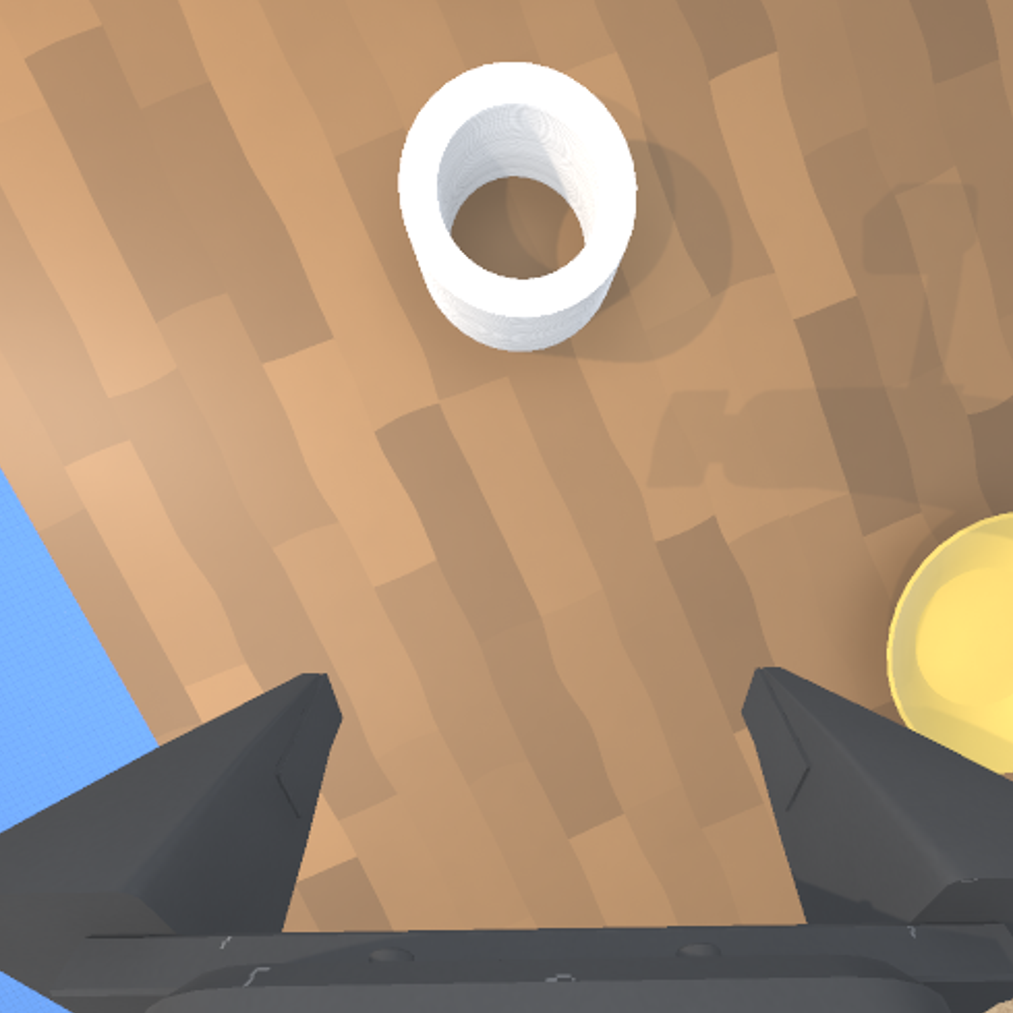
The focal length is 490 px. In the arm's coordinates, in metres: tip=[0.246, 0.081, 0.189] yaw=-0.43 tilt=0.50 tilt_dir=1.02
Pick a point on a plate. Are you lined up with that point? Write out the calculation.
Plate: at (1009, 641)
Where the gripper would land: (521, 583)
Offset right in the image ≈ 0.311 m
Offset up in the image ≈ -0.044 m
Image right, in the arm's axes = (cos(yaw), sin(yaw)) = (cos(-0.43), sin(-0.43)) = (0.909, -0.417)
Image up, in the arm's axes = (-sin(yaw), cos(yaw)) = (0.417, 0.909)
Move = offset right * image right + offset up * image up = 0.311 * (0.909, -0.417) + (-0.044) * (0.417, 0.909) = (0.264, -0.170) m
Target = tip + move = (0.246, 0.081) + (0.264, -0.170) = (0.510, -0.089) m
Length of the move = sqrt(0.264^2 + (-0.170)^2) = 0.314 m
Lined up (within 0.02 m)? 0.314 >= 0.02, so no
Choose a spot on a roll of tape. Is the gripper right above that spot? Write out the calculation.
Roll of tape: at (527, 143)
Where the gripper would land: (521, 583)
Offset right in the image ≈ 0.007 m
Offset up in the image ≈ 0.225 m
Image right, in the arm's axes = (cos(yaw), sin(yaw)) = (cos(-0.43), sin(-0.43)) = (0.909, -0.417)
Image up, in the arm's axes = (-sin(yaw), cos(yaw)) = (0.417, 0.909)
Move = offset right * image right + offset up * image up = 0.007 * (0.909, -0.417) + 0.225 * (0.417, 0.909) = (0.100, 0.202) m
Target = tip + move = (0.246, 0.081) + (0.100, 0.202) = (0.346, 0.283) m
Length of the move = sqrt(0.100^2 + 0.202^2) = 0.225 m
Lined up (within 0.02 m)? 0.225 >= 0.02, so no
